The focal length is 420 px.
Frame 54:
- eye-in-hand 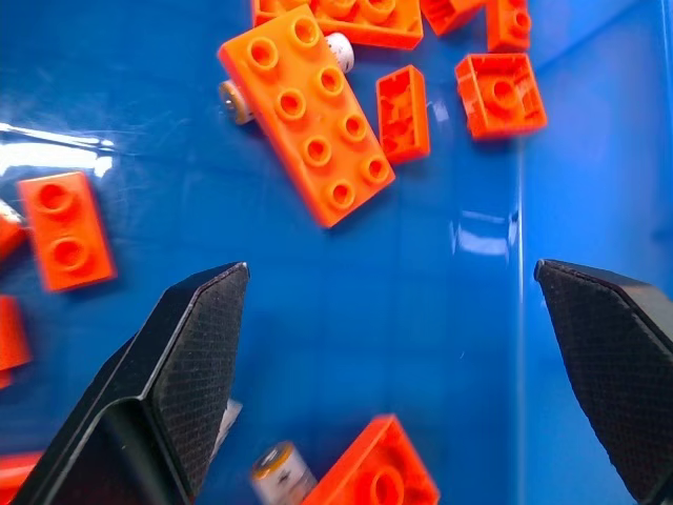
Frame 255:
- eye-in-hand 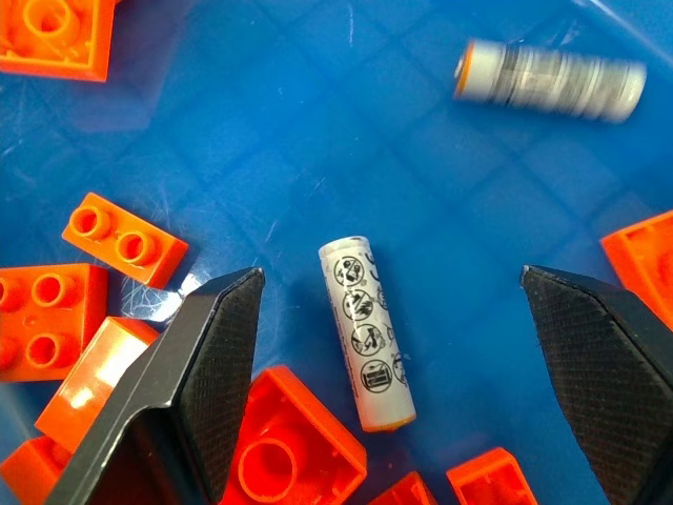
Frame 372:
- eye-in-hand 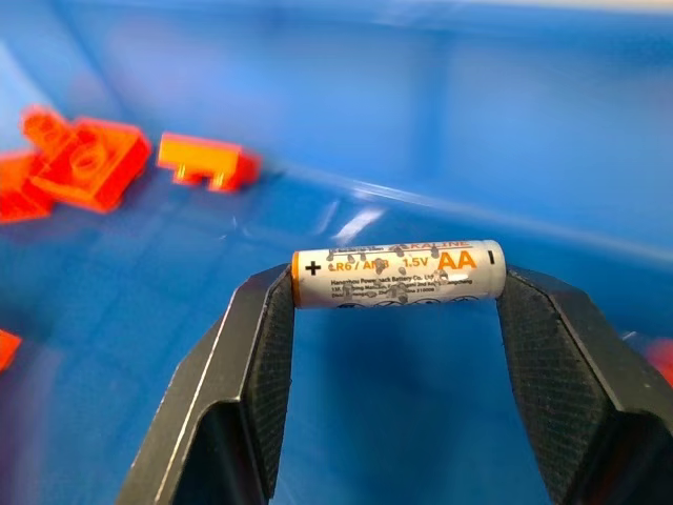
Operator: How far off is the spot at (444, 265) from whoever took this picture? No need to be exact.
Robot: 94mm or so.
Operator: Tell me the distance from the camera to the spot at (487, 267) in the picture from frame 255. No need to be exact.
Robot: Approximately 121mm.
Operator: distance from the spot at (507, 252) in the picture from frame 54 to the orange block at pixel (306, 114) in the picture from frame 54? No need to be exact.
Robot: About 100mm, straight-line.
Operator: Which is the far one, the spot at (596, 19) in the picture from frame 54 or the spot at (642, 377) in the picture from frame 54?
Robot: I think the spot at (596, 19) in the picture from frame 54.
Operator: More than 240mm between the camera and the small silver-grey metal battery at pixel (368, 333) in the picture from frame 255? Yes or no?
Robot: no
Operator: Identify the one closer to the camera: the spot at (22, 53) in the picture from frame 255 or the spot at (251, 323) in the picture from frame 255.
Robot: The closer one is the spot at (251, 323) in the picture from frame 255.
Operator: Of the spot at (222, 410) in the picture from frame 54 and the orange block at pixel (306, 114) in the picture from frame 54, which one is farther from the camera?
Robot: I think the orange block at pixel (306, 114) in the picture from frame 54.
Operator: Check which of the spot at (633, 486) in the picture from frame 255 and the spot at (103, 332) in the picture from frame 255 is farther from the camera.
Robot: Probably the spot at (103, 332) in the picture from frame 255.
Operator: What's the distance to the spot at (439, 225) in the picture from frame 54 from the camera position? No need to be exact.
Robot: Maybe 163mm.
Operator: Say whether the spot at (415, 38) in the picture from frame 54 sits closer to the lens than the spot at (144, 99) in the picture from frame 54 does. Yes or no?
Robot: no
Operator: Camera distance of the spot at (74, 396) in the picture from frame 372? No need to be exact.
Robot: It's about 128mm away.
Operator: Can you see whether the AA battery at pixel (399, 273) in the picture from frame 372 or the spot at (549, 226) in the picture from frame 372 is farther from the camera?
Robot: the spot at (549, 226) in the picture from frame 372
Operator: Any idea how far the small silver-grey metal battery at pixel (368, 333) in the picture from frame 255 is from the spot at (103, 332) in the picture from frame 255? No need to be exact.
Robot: About 68mm apart.
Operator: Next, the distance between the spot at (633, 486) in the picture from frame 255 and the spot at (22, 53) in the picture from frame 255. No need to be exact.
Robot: Roughly 175mm.
